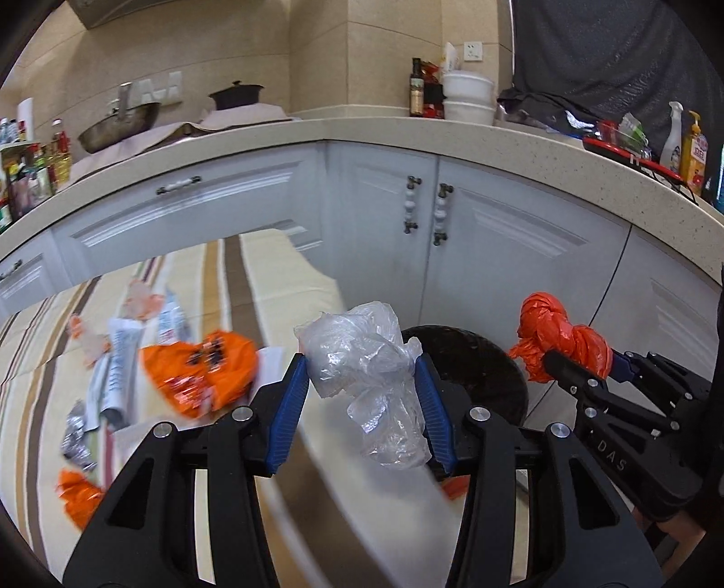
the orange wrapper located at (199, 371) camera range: 15.3 cm
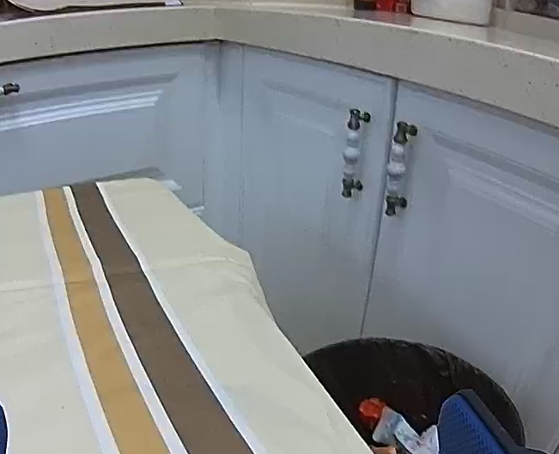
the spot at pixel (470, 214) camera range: 57.4 cm
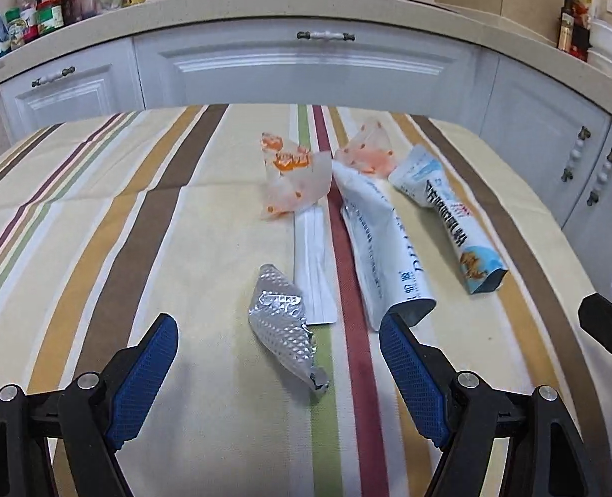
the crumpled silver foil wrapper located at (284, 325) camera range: 13.8 cm
